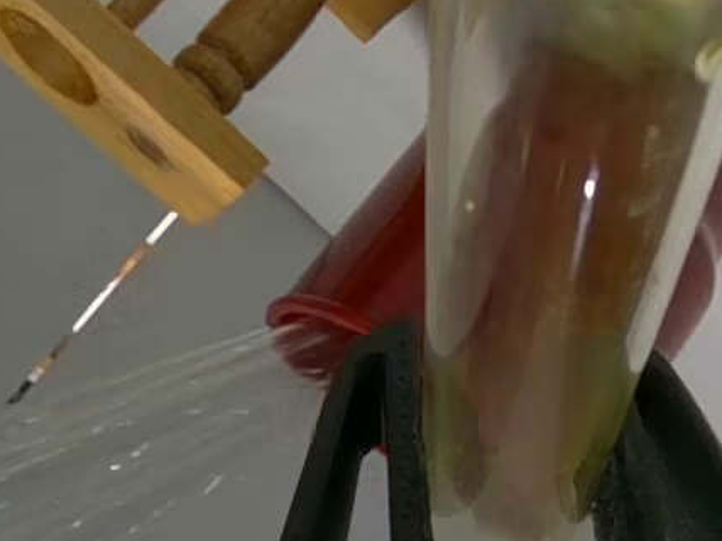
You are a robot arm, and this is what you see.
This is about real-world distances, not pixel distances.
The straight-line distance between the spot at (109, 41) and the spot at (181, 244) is 230 mm.
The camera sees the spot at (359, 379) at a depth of 122 mm.
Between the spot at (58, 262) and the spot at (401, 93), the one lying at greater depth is the spot at (58, 262).
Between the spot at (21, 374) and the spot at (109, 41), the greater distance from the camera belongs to the spot at (21, 374).
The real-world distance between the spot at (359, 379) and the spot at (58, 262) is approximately 301 mm.
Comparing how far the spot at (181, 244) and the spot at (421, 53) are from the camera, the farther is the spot at (181, 244).
